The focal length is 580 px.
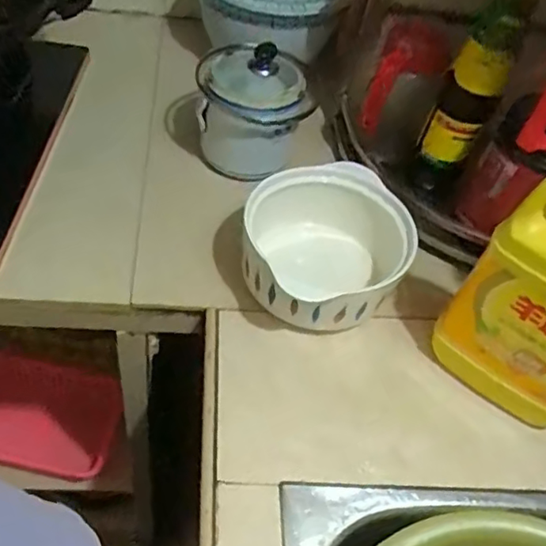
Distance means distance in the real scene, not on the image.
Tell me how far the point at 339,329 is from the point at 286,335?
55mm

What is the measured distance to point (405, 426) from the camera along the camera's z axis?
54.4cm

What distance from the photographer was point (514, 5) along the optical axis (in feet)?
2.04

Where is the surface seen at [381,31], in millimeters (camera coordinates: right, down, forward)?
(127, -284, 731)

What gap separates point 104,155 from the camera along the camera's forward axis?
54.39 inches

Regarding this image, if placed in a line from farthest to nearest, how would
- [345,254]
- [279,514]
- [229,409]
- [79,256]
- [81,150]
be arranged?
1. [81,150]
2. [79,256]
3. [345,254]
4. [229,409]
5. [279,514]

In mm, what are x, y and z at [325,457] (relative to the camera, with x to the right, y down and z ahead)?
(47, 167, 514)

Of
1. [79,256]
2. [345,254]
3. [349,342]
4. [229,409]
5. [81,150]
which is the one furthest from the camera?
[81,150]

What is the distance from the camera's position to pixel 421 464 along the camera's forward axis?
1.718ft

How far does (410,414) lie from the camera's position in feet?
1.81

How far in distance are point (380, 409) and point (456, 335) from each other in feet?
0.32

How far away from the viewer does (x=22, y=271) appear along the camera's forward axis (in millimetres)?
944

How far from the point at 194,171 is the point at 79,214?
0.843 feet

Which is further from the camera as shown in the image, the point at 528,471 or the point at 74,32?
the point at 74,32

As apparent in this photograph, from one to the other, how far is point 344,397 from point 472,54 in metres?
0.39

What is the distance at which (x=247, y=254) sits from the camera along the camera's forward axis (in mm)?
579

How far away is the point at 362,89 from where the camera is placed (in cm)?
75.8

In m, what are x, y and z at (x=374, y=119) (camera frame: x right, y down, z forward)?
(0.122, -0.186, 0.744)

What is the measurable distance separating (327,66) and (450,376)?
0.41 m

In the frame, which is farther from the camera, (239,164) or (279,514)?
(239,164)

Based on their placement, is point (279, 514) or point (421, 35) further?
point (421, 35)

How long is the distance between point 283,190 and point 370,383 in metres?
0.22

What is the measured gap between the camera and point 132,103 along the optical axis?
124.0 centimetres
